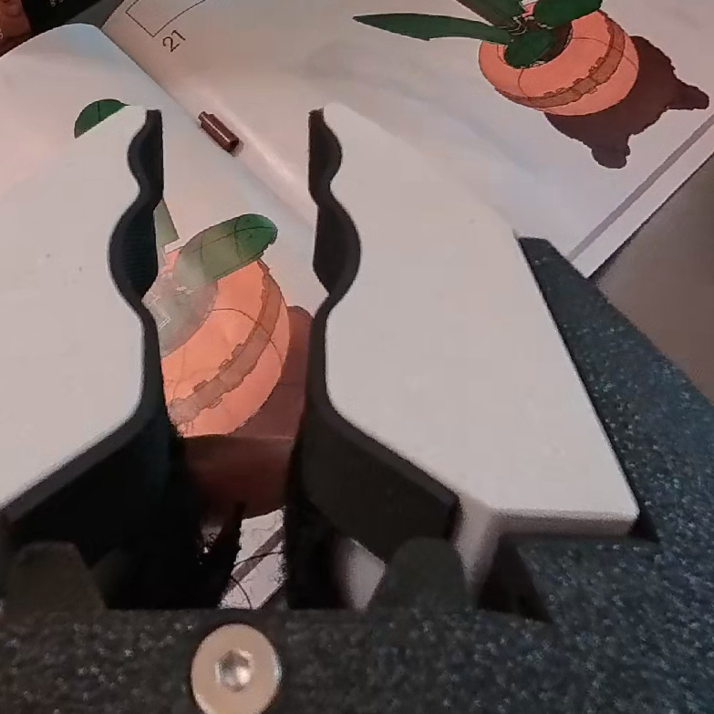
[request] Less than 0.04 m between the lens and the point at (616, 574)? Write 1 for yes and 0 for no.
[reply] 0
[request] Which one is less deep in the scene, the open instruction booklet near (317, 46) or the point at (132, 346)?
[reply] the point at (132, 346)
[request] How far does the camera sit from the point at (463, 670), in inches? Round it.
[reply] 2 in
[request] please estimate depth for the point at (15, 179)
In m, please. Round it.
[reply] 0.21 m
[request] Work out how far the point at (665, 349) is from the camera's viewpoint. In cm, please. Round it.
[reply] 22 cm
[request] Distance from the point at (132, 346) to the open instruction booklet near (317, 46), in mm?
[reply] 196 mm
